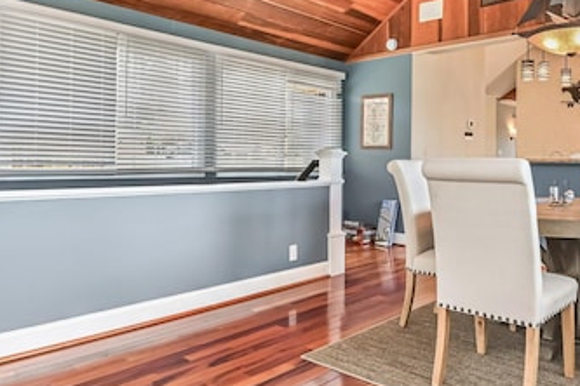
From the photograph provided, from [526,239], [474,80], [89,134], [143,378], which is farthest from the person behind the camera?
[474,80]

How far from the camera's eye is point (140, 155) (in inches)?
169

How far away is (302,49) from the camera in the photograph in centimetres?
577

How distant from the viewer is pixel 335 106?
629 centimetres

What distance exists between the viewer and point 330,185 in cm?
442

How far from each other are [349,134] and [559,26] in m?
3.82

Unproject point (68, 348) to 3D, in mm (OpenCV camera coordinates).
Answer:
(-1223, 855, 3013)

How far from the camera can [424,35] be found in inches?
218

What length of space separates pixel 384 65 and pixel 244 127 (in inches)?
79.3

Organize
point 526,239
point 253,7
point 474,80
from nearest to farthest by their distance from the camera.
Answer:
point 526,239 < point 253,7 < point 474,80

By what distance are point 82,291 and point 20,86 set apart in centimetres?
149

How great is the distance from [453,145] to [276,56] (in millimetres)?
2252

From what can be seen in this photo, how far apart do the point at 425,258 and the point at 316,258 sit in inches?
60.4

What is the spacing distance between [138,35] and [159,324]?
2295 millimetres

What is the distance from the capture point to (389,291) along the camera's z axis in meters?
4.10

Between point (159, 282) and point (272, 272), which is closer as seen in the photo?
point (159, 282)

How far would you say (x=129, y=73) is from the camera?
13.7 feet

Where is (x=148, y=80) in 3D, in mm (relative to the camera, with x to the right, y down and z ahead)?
(-1172, -953, 4313)

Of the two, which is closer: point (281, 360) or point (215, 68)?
point (281, 360)

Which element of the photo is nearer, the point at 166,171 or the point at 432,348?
the point at 432,348

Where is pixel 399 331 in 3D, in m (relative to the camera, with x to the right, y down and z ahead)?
(0.67, 0.83, 3.16)

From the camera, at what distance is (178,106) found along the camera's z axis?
4556mm

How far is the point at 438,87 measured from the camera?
18.7 feet
